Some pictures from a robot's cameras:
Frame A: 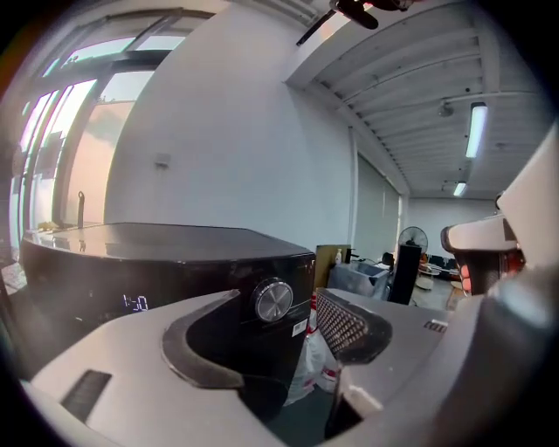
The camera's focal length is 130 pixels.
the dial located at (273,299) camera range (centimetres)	17.6
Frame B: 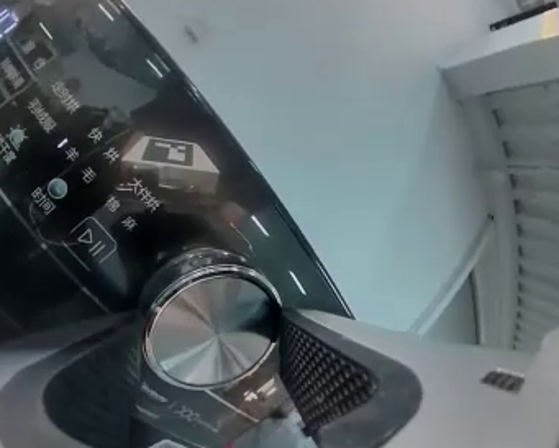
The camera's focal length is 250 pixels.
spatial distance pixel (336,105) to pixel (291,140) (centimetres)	27.2
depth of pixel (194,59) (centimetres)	71.8
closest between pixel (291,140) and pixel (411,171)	pixel (291,140)
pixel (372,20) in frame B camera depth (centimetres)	100.7
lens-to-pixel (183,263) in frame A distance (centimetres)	13.2
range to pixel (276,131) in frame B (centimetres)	90.1
